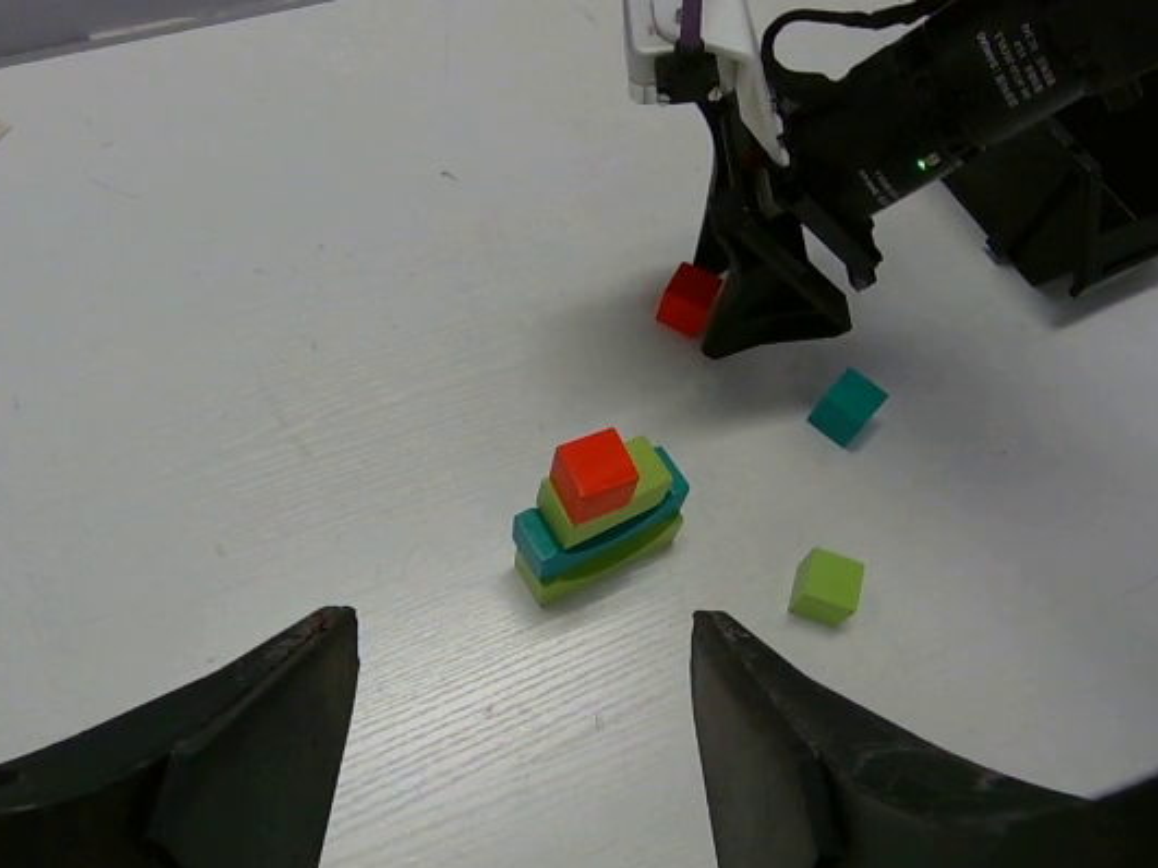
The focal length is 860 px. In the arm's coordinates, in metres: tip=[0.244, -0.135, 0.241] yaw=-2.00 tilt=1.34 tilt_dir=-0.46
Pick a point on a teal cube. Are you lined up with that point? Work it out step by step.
Teal cube: at (855, 398)
Spot straight below the gripper: (476, 814)
Error right in the image ≈ 0.182 m
Error up in the image ≈ 0.201 m
Image right, in the arm's axes = (cos(yaw), sin(yaw)) = (cos(-2.00), sin(-2.00)) = (-0.416, -0.909)
Image up, in the arm's axes = (-sin(yaw), cos(yaw)) = (0.909, -0.416)
Move = error right · image right + error up · image up = 0.182 · (-0.416, -0.909) + 0.201 · (0.909, -0.416) = (0.107, -0.249) m
Target = tip + move = (0.244, -0.135) + (0.107, -0.249) = (0.351, -0.384) m
Length of the move = √(0.107² + (-0.249)²) = 0.271 m
Lined up (within 0.02 m)? 0.271 ≥ 0.02, so no
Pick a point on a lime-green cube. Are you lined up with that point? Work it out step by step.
Lime-green cube: at (825, 594)
Spot straight below the gripper: (476, 814)
Error right in the image ≈ 0.152 m
Error up in the image ≈ 0.095 m
Image right, in the arm's axes = (cos(yaw), sin(yaw)) = (cos(-2.00), sin(-2.00)) = (-0.416, -0.909)
Image up, in the arm's axes = (-sin(yaw), cos(yaw)) = (0.909, -0.416)
Move = error right · image right + error up · image up = 0.152 · (-0.416, -0.909) + 0.095 · (0.909, -0.416) = (0.023, -0.178) m
Target = tip + move = (0.244, -0.135) + (0.023, -0.178) = (0.267, -0.313) m
Length of the move = √(0.023² + (-0.178)²) = 0.179 m
Lined up (within 0.02 m)? 0.179 ≥ 0.02, so no
